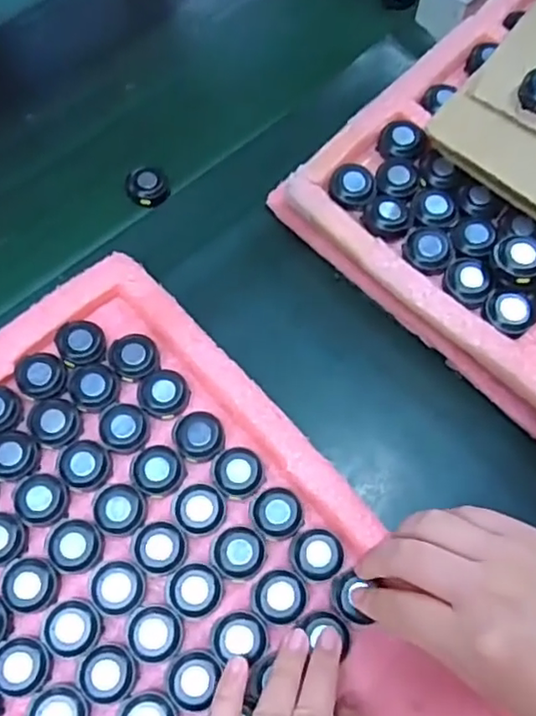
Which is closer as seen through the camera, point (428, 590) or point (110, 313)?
point (428, 590)

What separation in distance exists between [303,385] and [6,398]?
0.593 feet

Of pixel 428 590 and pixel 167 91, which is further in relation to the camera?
pixel 167 91

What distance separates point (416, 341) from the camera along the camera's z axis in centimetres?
41.0

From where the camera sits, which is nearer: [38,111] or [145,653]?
[145,653]

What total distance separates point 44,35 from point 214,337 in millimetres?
341

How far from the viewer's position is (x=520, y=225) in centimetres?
39.8

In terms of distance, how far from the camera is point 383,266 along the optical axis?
15.08 inches

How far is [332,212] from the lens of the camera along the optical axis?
39.8 centimetres

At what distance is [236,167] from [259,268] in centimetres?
10.2

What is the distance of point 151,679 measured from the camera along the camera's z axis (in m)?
0.32

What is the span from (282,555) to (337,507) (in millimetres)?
41

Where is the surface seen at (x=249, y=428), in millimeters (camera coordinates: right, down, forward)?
(-11, 42, 370)

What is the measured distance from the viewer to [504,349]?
0.36 m

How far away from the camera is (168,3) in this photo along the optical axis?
55.8 cm

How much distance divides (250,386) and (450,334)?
124 mm

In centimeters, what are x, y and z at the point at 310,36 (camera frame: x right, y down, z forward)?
(3.6, -27.2, 53.4)

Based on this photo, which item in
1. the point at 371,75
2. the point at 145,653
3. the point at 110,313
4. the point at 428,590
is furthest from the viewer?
the point at 371,75

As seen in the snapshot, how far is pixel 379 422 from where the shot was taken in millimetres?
401

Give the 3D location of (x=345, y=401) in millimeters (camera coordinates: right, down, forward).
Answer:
(50, 28, 397)

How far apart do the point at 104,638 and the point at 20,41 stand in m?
0.49

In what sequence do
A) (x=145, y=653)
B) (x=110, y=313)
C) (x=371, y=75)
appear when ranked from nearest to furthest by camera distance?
(x=145, y=653) < (x=110, y=313) < (x=371, y=75)

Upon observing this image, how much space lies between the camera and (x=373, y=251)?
0.39 m
